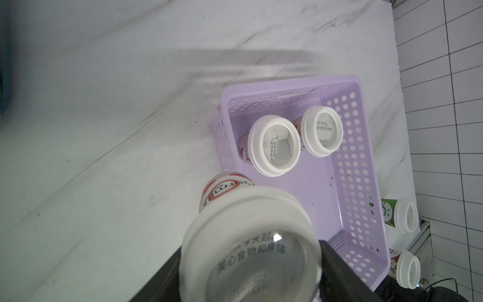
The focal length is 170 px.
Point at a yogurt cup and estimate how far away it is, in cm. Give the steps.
Position in the image: (269, 148)
Endpoints: (251, 127), (294, 166)
Size in pixels = √((294 − 251)² + (166 − 127)²) = 58 px
Real size ≈ 6.9 cm
Distance from the camera = focal length × real size ÷ size in pixels = 170 × 6.9 ÷ 58 = 20.2 cm
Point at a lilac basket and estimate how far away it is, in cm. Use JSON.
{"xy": [332, 184], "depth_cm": 36.2}
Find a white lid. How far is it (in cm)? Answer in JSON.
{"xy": [317, 112], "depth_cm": 22.7}
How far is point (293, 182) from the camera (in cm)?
31.2
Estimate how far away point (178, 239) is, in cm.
22.1
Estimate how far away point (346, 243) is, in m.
0.361
